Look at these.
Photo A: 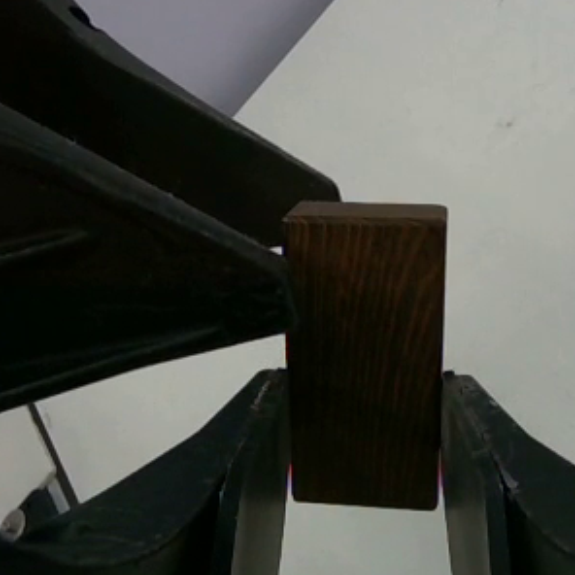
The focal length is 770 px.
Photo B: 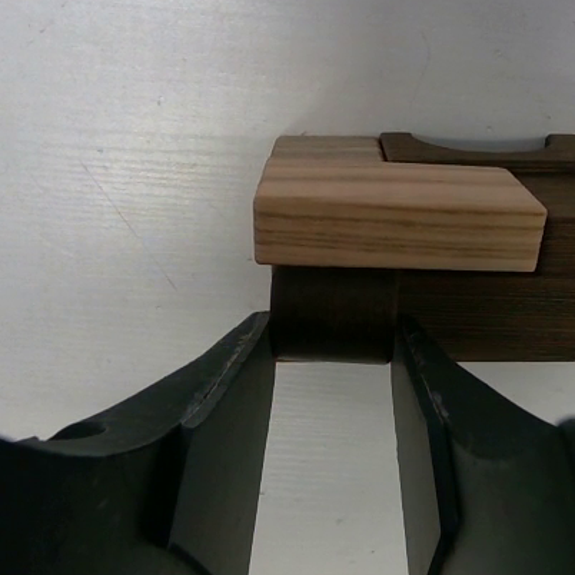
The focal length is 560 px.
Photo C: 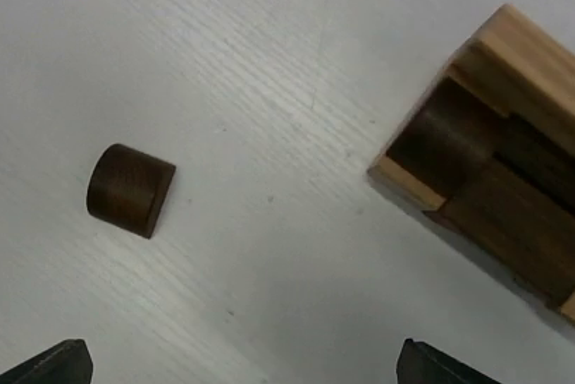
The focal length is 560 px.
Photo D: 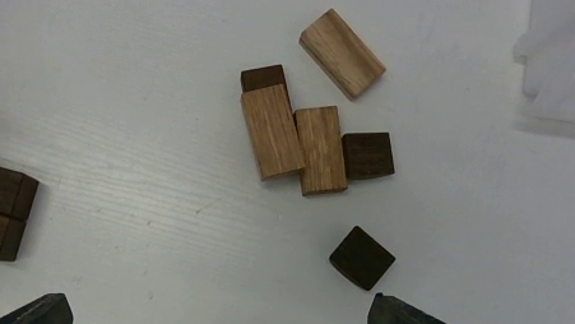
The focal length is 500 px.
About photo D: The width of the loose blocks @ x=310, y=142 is 27 mm.
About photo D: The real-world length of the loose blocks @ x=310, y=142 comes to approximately 60 mm.
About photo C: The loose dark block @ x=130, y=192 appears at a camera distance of 235 mm.
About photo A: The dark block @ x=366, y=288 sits 139 mm from the camera.
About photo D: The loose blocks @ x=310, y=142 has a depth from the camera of 346 mm.
